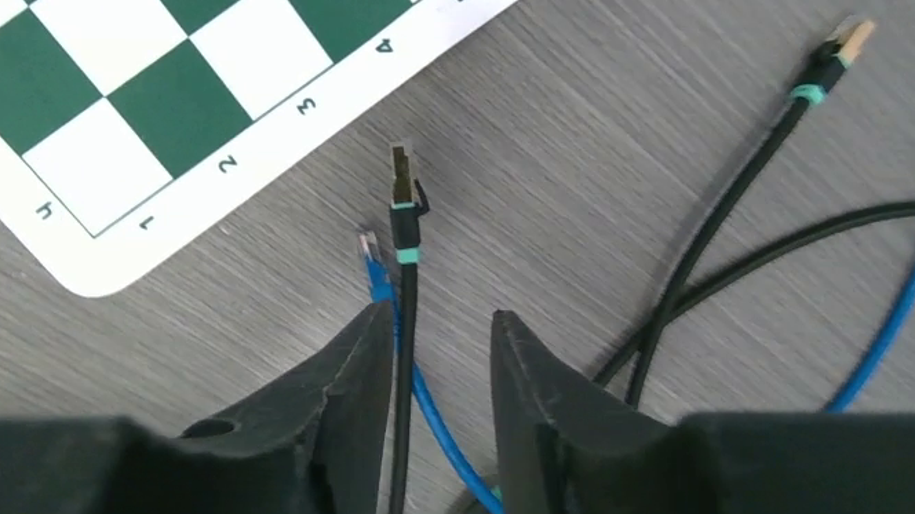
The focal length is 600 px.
Q1. What is the depth gap between the gripper fingertips and the chessboard near (121, 61), along the approach direction only? Measure in m. Digits only.
A1. 0.106

Q2. What's the left-right separation from the fingertips to the chessboard near (121, 61)? Measure in m. Digits only. Count right as positive.
A2. -0.115

